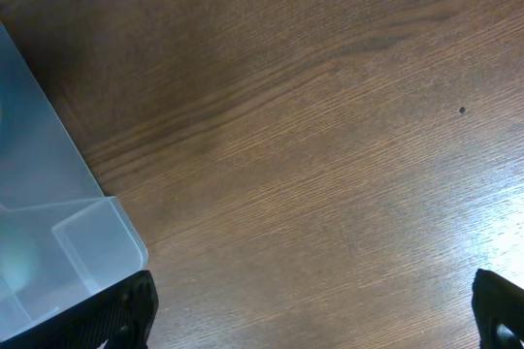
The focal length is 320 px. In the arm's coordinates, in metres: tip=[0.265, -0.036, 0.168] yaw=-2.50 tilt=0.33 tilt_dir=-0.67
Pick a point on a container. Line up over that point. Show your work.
Container: pixel (72, 246)
Going straight down, the gripper lands at: (326, 192)
Error right in the image ≈ -0.246 m
Error up in the image ≈ -0.060 m
Image right, in the arm's axes = (cos(yaw), sin(yaw)) = (cos(-2.50), sin(-2.50)) = (-0.801, -0.598)
Image up, in the arm's axes = (-sin(yaw), cos(yaw)) = (0.598, -0.801)
Move = error right × image right + error up × image up = -0.246 × (-0.801, -0.598) + (-0.060) × (0.598, -0.801) = (0.161, 0.195) m
New position = tip + move = (0.265, -0.036) + (0.161, 0.195) = (0.426, 0.159) m
Length of the move = √(0.161² + 0.195²) = 0.253 m
Lined up to begin with (within 0.02 m)? 0.253 ≥ 0.02, so no
